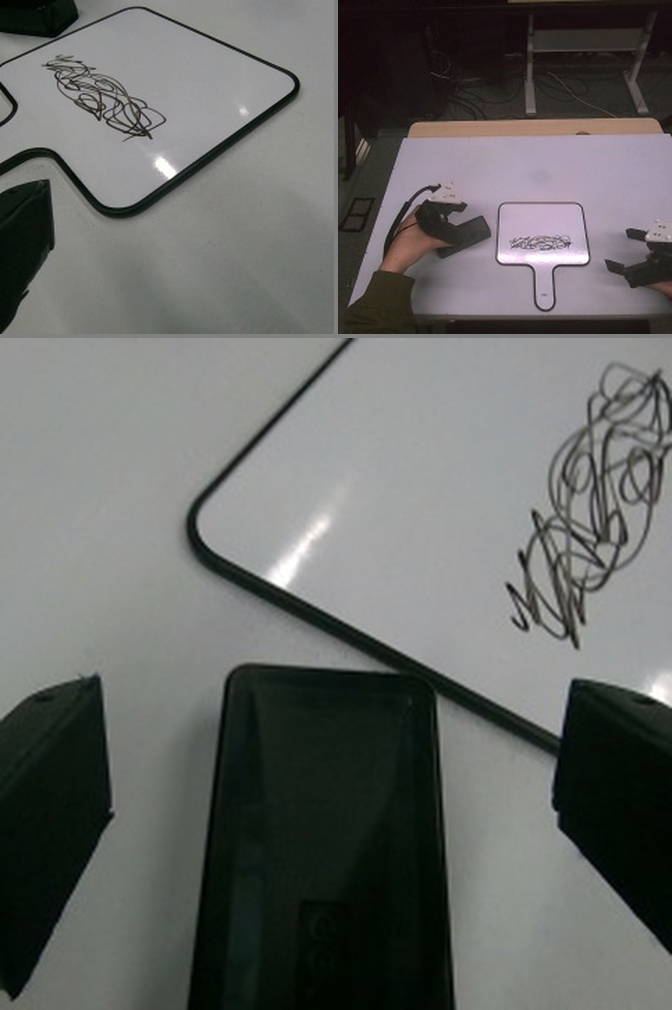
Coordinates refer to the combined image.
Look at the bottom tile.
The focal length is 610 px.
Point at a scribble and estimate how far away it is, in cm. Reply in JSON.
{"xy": [589, 498], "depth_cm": 20.4}
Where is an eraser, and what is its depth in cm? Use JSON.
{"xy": [323, 829], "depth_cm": 12.5}
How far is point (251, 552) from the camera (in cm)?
19.2
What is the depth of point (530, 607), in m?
0.18
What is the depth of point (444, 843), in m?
0.12
